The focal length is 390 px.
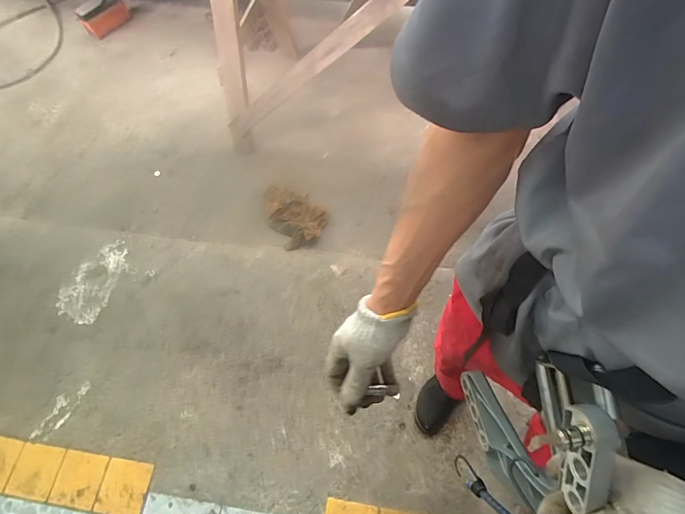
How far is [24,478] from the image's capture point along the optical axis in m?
1.242

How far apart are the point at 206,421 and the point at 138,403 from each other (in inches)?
9.89

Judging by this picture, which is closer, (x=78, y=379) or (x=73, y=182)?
(x=78, y=379)

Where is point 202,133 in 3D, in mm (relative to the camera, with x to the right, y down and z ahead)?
(-663, -587, 1865)

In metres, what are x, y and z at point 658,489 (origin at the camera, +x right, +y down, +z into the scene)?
(0.248, 0.182, 0.307)

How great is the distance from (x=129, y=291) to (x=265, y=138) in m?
0.850

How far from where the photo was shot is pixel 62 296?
1.526 meters

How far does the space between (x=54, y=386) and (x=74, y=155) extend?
1128 millimetres

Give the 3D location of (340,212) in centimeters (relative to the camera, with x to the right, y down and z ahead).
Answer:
(-0.6, -18.6, 163.9)

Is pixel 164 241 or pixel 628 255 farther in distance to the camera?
pixel 164 241

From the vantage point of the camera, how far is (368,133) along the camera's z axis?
1841 mm

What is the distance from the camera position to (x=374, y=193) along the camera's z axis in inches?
66.59

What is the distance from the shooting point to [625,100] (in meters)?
0.201

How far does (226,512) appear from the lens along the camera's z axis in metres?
1.146

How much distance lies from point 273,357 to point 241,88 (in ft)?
3.457

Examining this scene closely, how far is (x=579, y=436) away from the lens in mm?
296

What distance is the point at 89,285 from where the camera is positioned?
154.2cm

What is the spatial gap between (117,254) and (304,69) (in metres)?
1.042

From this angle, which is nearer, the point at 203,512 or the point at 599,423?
the point at 599,423

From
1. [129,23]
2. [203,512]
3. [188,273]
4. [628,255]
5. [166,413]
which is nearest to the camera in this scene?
[628,255]

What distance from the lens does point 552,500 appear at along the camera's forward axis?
0.338m

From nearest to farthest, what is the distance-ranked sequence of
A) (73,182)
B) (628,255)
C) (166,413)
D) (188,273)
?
(628,255)
(166,413)
(188,273)
(73,182)

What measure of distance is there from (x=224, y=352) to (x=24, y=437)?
2.289 ft
